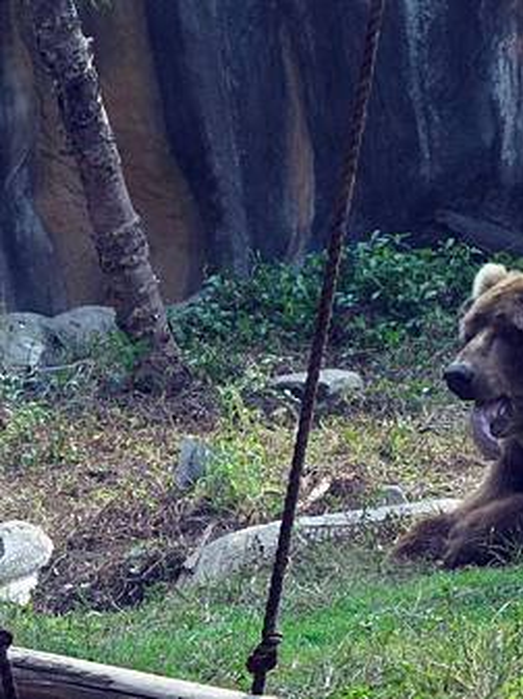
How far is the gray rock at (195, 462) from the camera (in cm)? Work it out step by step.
Endpoints: (194, 436), (182, 489)
Physical size ≈ 32.3 cm
Size in the image = √((194 - 182)² + (489 - 436)²) = 54 px
Focal length ≈ 3860 px
Distance from the camera = focal length × physical size / size in the image = 3860 × 32.3 / 54 = 2308.9 cm
